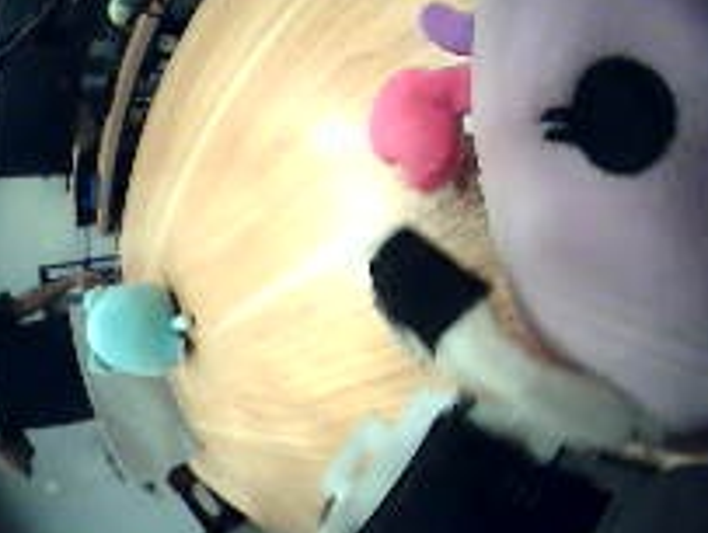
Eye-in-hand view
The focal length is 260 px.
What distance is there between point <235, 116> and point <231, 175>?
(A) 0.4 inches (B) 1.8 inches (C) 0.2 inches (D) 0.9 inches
(B)
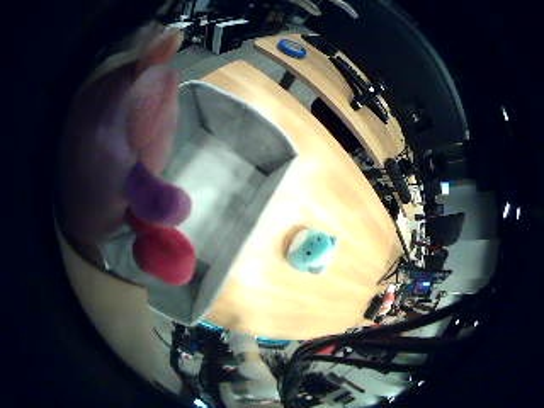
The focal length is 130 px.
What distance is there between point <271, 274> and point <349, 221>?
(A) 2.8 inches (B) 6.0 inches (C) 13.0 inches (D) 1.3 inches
(C)
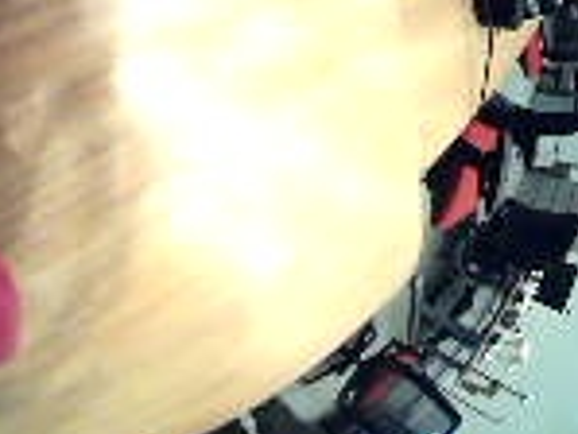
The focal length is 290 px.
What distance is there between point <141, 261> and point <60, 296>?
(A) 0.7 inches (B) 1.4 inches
(B)
